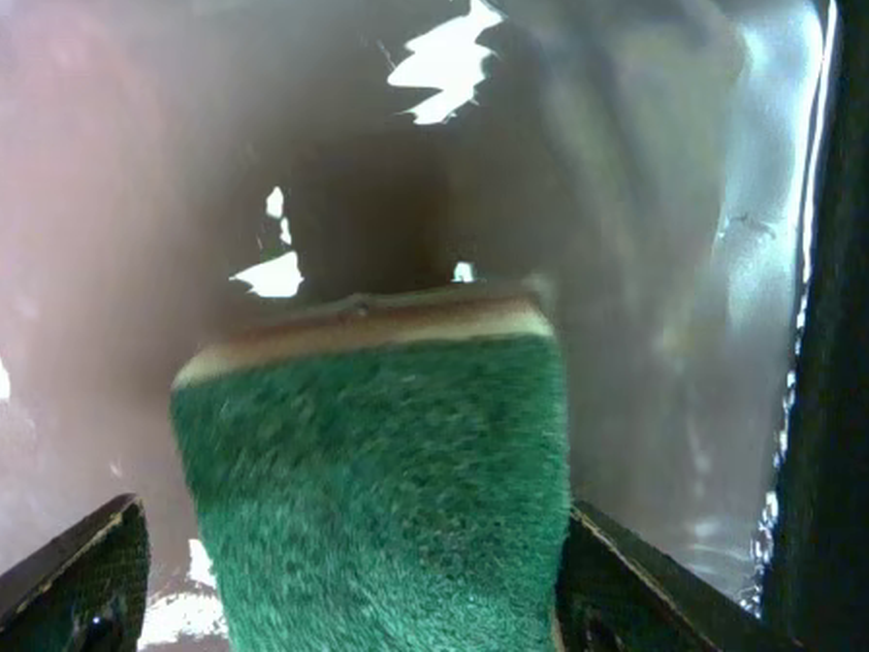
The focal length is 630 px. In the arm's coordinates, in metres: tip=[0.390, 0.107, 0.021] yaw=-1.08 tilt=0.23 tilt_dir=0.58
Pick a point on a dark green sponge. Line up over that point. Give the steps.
Dark green sponge: at (377, 456)
Where the gripper would land: (346, 531)
Error right in the picture ≈ 0.005 m
Error up in the picture ≈ 0.016 m
Picture right, in the arm's axes = (cos(yaw), sin(yaw)) = (cos(-1.08), sin(-1.08)) = (0.471, -0.882)
Picture up, in the arm's axes = (-sin(yaw), cos(yaw)) = (0.882, 0.471)
Move = error right * picture right + error up * picture up = 0.005 * (0.471, -0.882) + 0.016 * (0.882, 0.471) = (0.016, 0.003) m
New position = tip + move = (0.390, 0.107) + (0.016, 0.003) = (0.406, 0.110) m
Distance to move = sqrt(0.016^2 + 0.003^2) = 0.016 m
Already lined up (within 0.02 m)? 0.016 < 0.02, so yes
